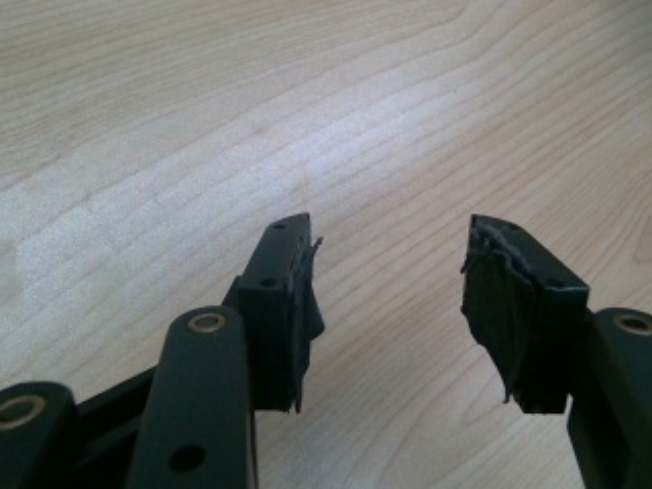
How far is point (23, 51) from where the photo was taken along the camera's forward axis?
12.6cm

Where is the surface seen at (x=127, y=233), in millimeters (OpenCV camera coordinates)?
(-55, -3, 124)

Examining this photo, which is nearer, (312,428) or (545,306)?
(545,306)

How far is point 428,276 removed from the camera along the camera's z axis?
148 mm

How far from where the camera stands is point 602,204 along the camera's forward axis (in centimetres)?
18.1

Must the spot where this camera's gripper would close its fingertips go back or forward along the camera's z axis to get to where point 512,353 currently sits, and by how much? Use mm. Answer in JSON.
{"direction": "back", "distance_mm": 32}

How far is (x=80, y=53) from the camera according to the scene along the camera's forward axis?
13.0 cm

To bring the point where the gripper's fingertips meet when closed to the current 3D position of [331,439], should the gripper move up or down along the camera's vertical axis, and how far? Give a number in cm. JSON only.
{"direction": "down", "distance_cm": 5.0}

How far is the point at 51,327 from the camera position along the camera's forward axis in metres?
0.113

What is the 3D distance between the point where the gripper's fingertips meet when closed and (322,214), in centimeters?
3.8

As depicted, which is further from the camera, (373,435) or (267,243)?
(373,435)

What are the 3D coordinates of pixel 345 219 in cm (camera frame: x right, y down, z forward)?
(0.6, -0.8, 14.4)

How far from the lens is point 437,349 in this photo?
143 millimetres

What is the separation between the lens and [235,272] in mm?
130

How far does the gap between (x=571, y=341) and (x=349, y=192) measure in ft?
0.287

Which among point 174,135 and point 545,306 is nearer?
point 545,306

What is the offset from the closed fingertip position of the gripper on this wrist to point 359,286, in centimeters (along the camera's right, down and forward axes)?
(-0.5, 0.7, 2.8)

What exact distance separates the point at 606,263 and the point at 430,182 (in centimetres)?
8.4

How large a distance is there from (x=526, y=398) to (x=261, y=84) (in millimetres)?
120

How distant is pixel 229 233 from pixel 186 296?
22 mm

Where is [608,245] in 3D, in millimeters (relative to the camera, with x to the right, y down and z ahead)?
(117, 0, 177)

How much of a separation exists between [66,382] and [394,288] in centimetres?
9.4

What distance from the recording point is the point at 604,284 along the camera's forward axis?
0.563 ft

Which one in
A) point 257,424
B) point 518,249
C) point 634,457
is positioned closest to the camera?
point 634,457

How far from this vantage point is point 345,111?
0.153m

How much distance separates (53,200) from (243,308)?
0.251 feet

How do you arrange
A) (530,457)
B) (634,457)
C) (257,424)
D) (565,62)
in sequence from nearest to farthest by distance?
(634,457)
(257,424)
(530,457)
(565,62)
